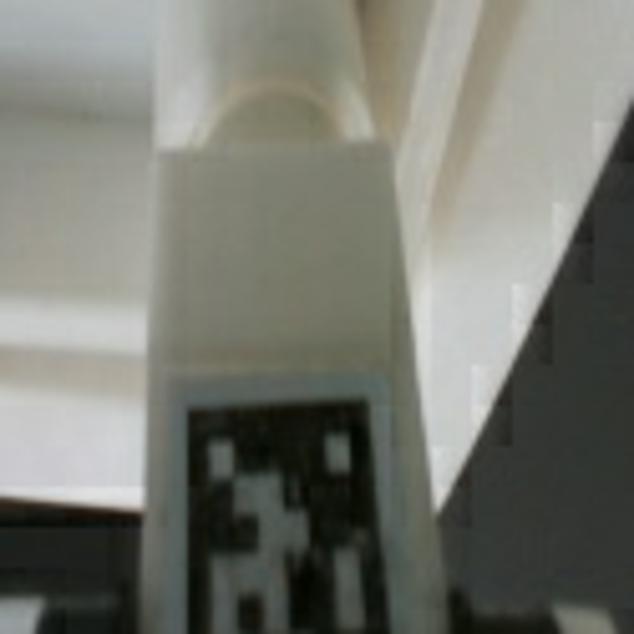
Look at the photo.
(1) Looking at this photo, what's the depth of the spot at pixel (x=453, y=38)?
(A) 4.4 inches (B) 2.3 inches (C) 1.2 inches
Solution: A
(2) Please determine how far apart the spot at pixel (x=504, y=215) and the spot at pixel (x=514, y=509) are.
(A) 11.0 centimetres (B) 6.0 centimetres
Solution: A
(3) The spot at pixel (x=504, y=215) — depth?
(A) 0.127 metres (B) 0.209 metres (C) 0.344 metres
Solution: A
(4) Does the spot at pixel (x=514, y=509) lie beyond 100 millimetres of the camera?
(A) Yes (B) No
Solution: A
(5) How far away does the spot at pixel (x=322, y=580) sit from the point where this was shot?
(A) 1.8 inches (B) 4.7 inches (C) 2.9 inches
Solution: C
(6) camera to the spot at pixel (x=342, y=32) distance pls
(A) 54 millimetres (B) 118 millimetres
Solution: B
